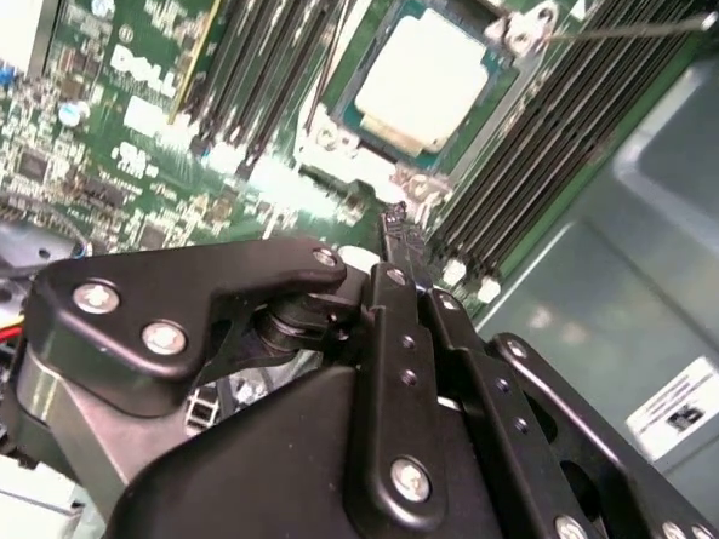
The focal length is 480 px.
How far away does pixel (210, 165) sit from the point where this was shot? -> 8.3 inches
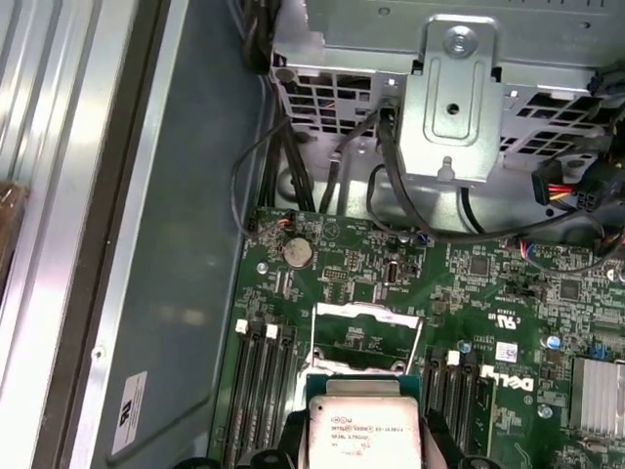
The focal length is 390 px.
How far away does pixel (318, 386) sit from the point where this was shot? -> 6.0 inches
